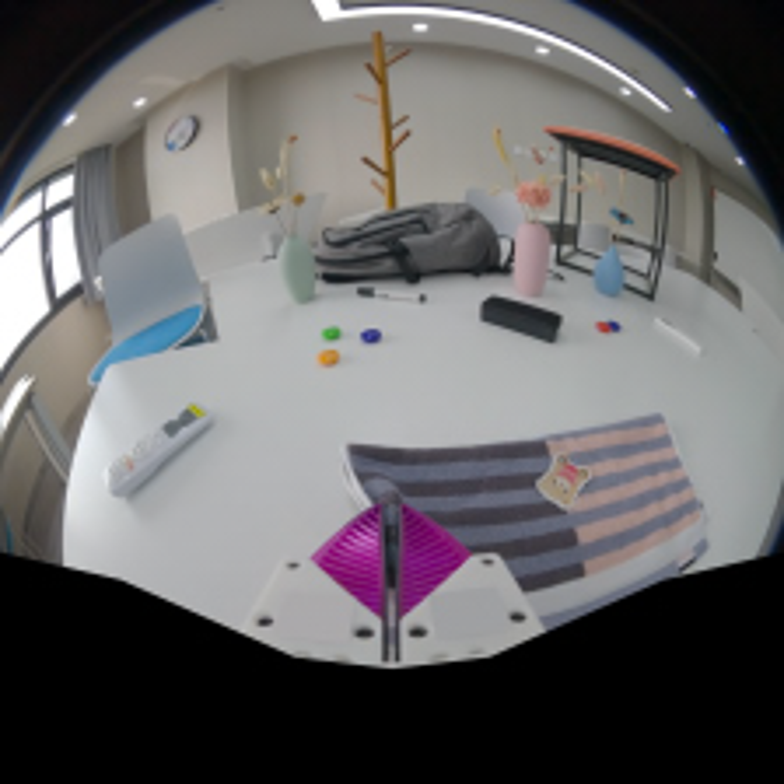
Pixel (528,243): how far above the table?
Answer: 0.112 m
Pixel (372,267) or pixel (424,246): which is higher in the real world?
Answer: Pixel (424,246)
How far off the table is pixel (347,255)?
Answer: 0.072 m
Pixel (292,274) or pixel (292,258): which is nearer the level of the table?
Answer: Pixel (292,274)
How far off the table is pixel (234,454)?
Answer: 0.000 m
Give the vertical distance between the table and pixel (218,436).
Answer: 0.000 m
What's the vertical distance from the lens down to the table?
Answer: 0.214 m
